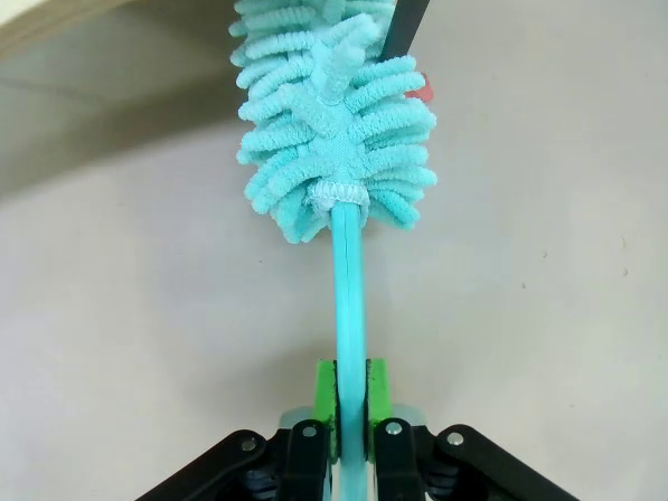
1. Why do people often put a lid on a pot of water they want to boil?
A lid traps heat, so the water boils sooner.
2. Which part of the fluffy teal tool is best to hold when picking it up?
Hold it firmly by its smooth handle, not by the soft head.
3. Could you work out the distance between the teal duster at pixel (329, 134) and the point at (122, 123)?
6.9 in
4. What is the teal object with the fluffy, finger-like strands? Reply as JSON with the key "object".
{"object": "duster"}
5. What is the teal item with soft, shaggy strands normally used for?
Wiping dust off surfaces
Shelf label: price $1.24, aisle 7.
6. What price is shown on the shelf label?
The price shown is $1.24.
